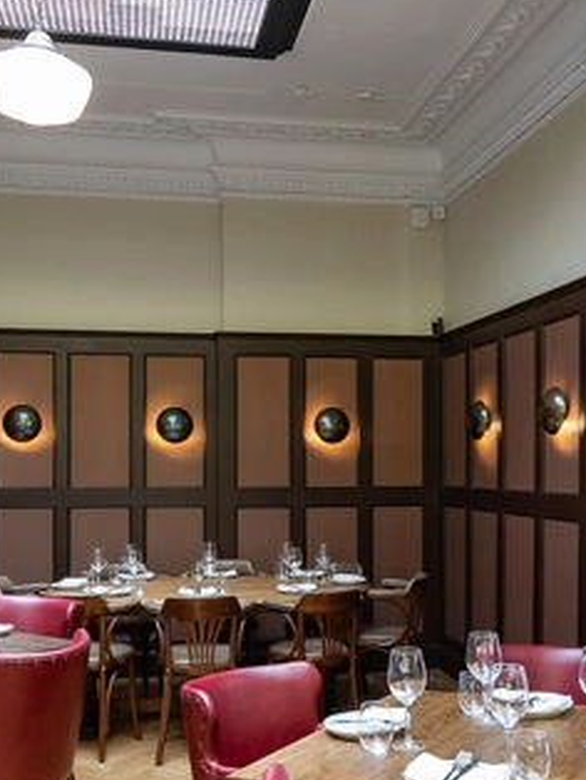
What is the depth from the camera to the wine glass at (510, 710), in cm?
228.9
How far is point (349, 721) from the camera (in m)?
2.401
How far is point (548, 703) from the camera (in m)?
2.631
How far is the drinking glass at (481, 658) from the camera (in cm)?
245.7
